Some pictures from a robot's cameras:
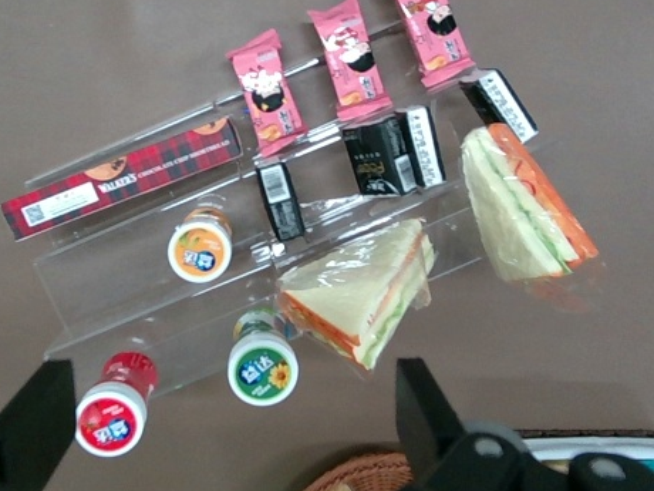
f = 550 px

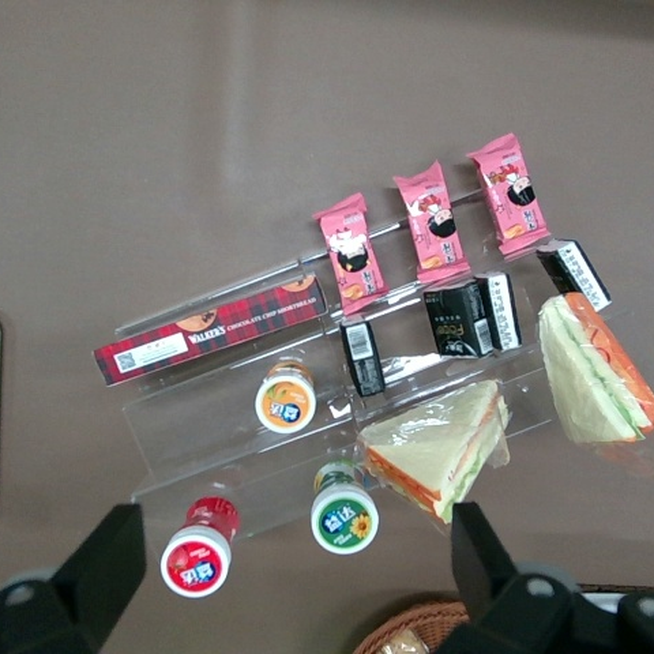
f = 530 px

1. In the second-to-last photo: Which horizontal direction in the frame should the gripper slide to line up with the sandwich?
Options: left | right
right
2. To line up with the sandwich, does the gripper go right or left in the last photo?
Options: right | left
right
